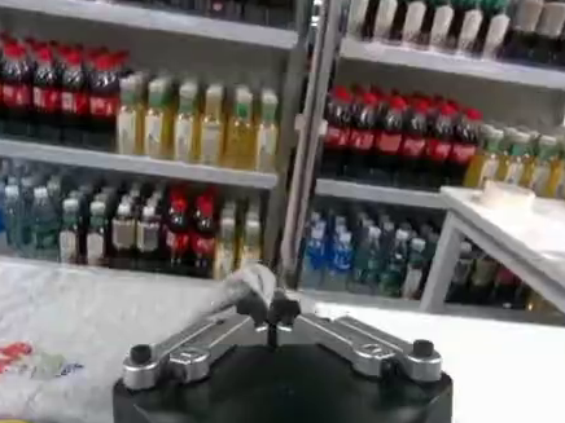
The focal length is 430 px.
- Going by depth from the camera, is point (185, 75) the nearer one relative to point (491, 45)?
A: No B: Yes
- A
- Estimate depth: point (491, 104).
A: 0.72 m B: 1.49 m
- B
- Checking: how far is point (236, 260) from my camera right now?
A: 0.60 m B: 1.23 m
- B
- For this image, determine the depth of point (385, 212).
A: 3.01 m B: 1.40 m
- B
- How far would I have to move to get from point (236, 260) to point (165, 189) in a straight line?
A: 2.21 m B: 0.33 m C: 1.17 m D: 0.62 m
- B
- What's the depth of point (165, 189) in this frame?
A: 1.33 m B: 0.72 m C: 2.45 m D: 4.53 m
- A
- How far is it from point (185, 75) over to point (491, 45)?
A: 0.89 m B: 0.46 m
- A
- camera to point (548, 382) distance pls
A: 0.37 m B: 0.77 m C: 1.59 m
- A
